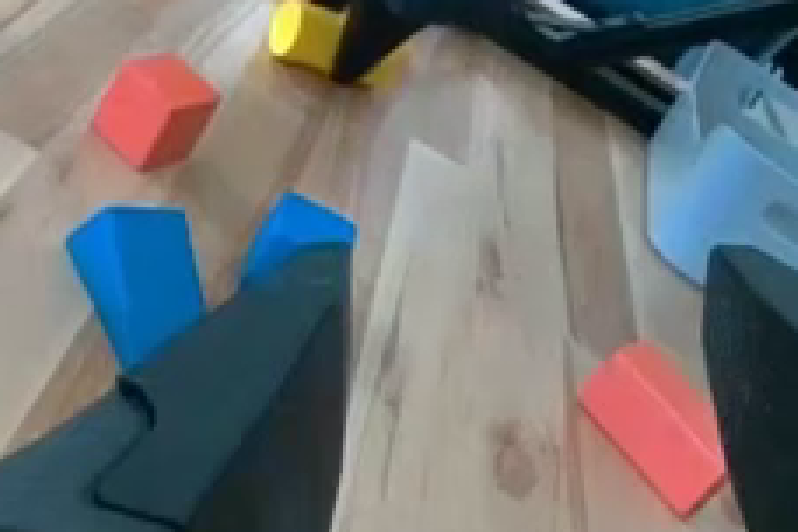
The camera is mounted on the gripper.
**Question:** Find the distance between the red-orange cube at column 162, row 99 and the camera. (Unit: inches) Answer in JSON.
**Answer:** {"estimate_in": 16.3}

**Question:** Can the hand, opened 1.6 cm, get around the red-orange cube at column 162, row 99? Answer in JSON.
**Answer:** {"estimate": false}

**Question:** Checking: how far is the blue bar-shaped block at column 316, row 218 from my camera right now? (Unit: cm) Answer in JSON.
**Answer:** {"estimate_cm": 40.4}

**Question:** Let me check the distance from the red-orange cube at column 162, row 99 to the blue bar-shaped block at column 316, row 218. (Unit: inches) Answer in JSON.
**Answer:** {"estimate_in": 2.8}

